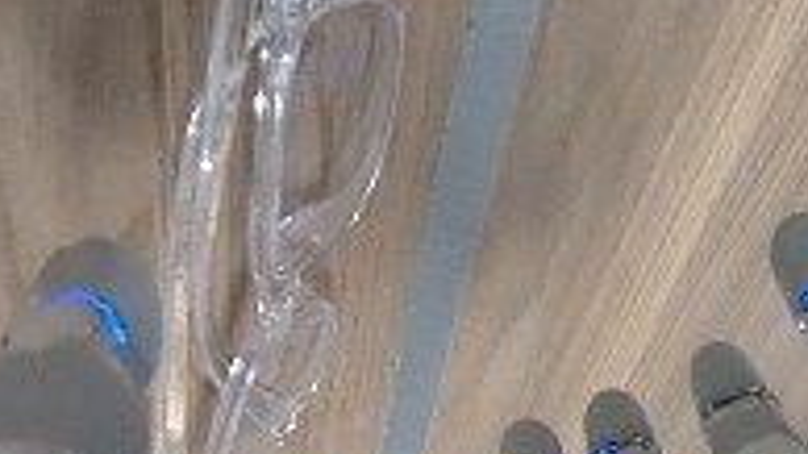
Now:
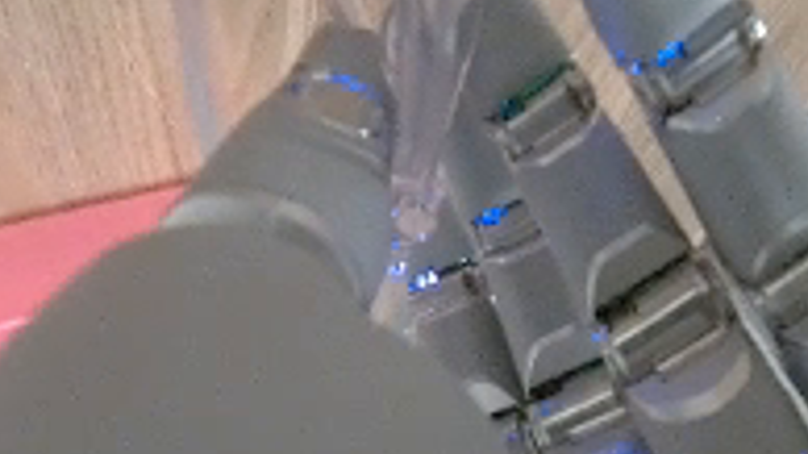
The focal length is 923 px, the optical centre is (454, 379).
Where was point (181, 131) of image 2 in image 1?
out of view
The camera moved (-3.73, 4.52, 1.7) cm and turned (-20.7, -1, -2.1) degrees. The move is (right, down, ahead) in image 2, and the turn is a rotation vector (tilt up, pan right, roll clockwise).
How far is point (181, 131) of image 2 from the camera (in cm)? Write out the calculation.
In image 1: out of view, so can't triangulate
Depth by eye ~ 30.8 cm
